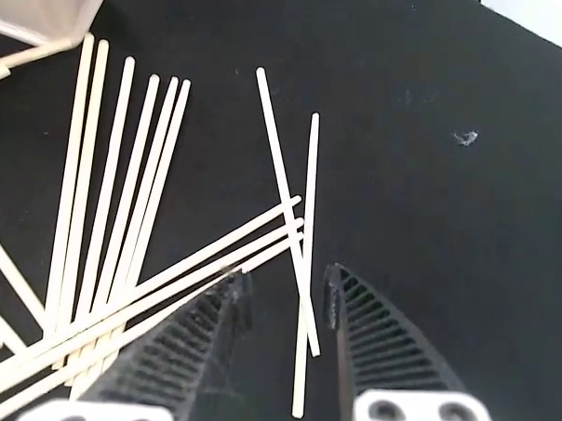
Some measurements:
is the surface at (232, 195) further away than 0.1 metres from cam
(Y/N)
Y

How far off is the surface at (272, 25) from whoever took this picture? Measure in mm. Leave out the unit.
301

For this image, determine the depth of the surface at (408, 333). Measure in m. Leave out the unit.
0.100

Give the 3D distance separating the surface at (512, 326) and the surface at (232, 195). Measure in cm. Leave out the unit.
20.9

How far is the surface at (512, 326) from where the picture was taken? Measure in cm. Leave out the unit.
28.9

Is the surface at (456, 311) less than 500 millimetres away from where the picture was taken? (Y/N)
Y

